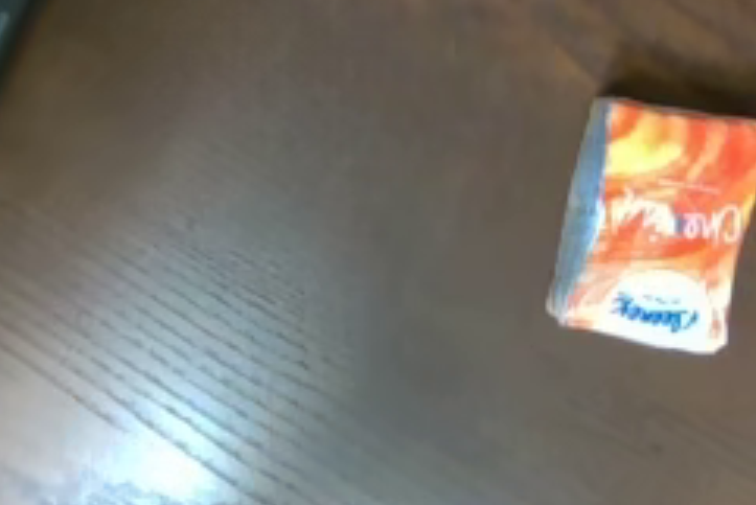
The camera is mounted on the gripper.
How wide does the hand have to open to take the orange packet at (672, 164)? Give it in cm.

From the image, the width of the orange packet at (672, 164) is estimated at 5.6 cm.

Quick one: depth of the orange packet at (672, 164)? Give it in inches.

The range from the camera to the orange packet at (672, 164) is 12.4 in.

